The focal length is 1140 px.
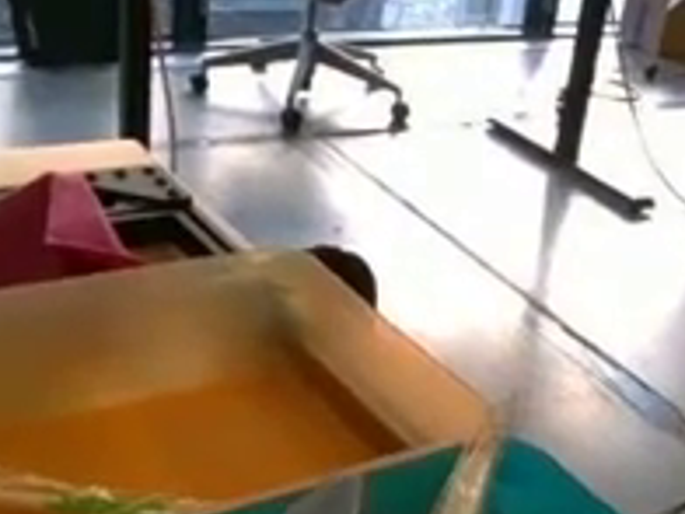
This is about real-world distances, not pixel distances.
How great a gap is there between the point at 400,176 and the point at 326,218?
39.8 cm

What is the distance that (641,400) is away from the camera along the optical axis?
226.4cm

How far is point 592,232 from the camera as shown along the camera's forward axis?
3.03m

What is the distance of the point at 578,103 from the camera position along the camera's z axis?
3.41m

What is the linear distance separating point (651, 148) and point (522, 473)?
3439 millimetres

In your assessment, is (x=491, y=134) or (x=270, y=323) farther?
(x=491, y=134)

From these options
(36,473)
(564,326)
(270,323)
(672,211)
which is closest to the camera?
(36,473)

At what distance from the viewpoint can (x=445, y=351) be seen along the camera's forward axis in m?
2.39

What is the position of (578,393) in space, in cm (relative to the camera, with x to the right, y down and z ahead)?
(48.3, 27.7, 226.2)

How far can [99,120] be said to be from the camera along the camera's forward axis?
3365 millimetres

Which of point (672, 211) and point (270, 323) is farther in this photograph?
point (672, 211)

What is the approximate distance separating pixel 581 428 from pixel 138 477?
5.731 feet

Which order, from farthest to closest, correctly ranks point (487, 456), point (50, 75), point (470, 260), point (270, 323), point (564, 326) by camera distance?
point (50, 75)
point (470, 260)
point (564, 326)
point (270, 323)
point (487, 456)

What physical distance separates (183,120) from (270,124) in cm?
26.5

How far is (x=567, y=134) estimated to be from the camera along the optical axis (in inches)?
135.27

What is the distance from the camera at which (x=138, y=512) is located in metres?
0.48

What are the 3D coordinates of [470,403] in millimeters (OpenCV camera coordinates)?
(56, 63, 483)

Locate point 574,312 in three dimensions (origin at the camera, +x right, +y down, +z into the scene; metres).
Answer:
(0.542, 0.130, 2.586)

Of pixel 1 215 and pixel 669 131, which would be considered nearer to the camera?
pixel 1 215

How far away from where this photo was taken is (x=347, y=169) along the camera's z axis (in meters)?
3.29

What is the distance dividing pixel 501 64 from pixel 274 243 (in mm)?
1960

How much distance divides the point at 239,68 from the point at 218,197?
3.469 feet

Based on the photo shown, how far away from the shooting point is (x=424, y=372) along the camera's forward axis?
0.52 m
